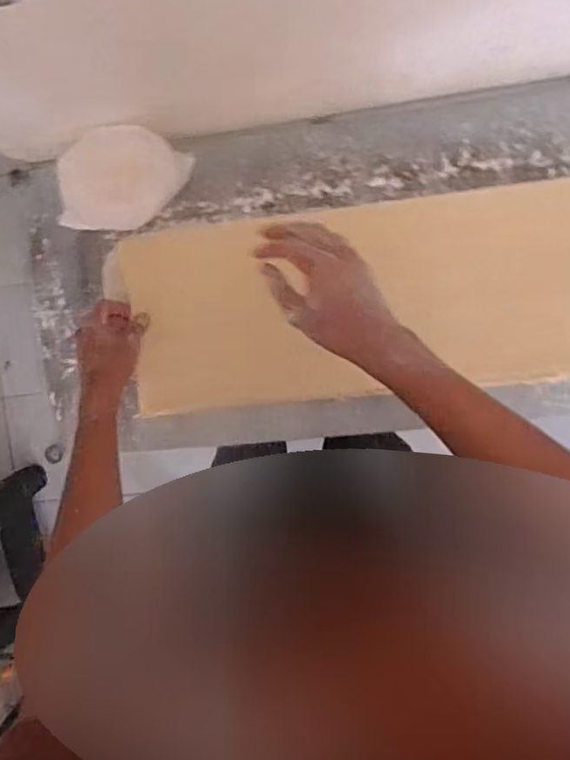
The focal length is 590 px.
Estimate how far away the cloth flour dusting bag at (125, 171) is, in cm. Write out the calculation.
Endpoints: (56, 165), (194, 165)
Physical size ≈ 16.3 cm
Size in pixels = 194 - 56 = 138 px
Depth = focal length * physical size / size in pixels = 590 * 16.3 / 138 = 69.7 cm
